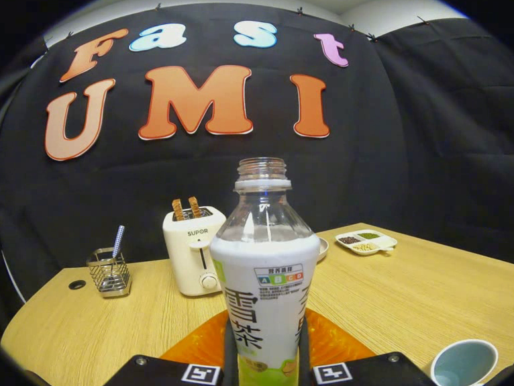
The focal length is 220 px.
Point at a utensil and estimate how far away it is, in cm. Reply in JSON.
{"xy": [118, 241], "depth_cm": 38.8}
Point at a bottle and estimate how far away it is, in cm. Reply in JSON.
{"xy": [266, 284], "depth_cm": 8.7}
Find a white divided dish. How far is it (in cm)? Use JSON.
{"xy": [367, 241], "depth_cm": 56.4}
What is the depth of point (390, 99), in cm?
89.4
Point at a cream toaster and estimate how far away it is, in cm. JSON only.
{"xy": [192, 254], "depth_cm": 34.0}
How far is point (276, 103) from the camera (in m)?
0.633
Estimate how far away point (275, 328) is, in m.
0.096
